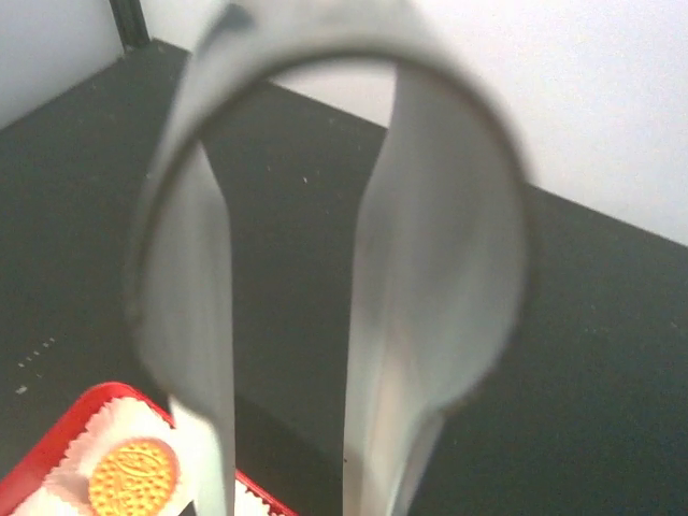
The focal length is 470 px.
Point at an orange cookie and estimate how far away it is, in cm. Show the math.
Position in the image: (137, 473)
Endpoints: (91, 477), (177, 477)
Size in the image = 177 - 91 = 86 px
True size ≈ 5.0 cm
Distance = focal length * true size / size in the image = 470 * 5.0 / 86 = 27.3 cm
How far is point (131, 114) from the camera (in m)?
0.521
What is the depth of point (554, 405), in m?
0.308
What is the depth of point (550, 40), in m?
0.365
